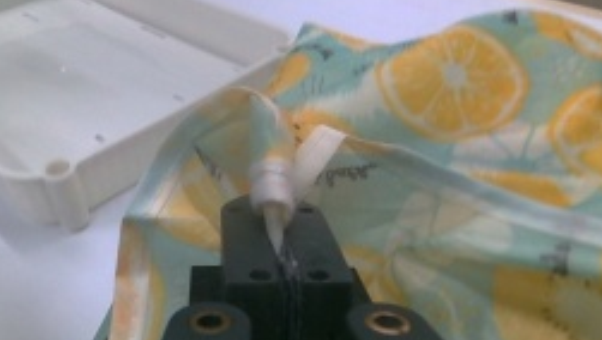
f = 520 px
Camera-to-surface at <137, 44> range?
16.5 inches
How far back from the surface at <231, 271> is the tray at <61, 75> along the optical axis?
11.7 inches
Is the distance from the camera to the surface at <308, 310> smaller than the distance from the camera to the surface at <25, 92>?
yes
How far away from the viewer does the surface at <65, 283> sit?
8.9 inches
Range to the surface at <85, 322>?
8.3 inches
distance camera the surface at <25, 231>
9.9 inches
